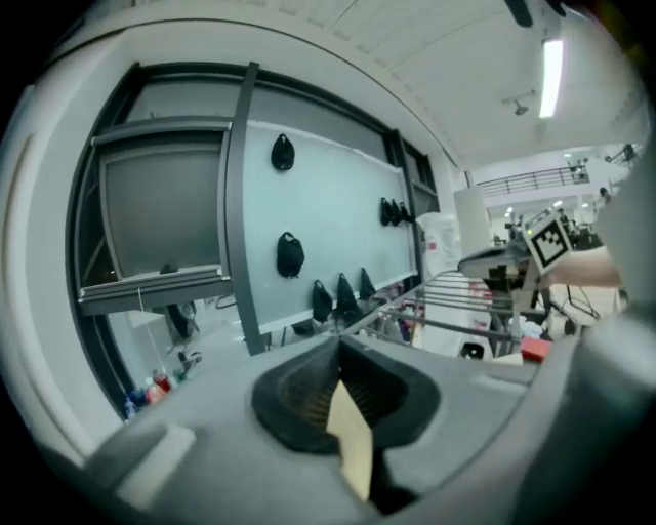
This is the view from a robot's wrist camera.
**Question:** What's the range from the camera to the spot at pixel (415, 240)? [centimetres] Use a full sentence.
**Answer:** Looking through the camera, the spot at pixel (415, 240) is about 157.3 cm away.

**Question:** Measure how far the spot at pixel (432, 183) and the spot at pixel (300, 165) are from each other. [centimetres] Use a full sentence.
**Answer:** The spot at pixel (300, 165) lies at a distance from the spot at pixel (432, 183) of about 215.2 cm.

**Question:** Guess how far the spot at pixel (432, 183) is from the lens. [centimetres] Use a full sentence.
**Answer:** The spot at pixel (432, 183) appears at a camera distance of 203.7 cm.

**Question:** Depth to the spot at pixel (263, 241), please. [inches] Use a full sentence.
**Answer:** The distance from the camera to the spot at pixel (263, 241) is 30.3 in.

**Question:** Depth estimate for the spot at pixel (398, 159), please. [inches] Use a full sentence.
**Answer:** The spot at pixel (398, 159) lies at roughly 61.0 in from the camera.

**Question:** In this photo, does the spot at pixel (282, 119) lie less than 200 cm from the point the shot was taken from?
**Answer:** yes

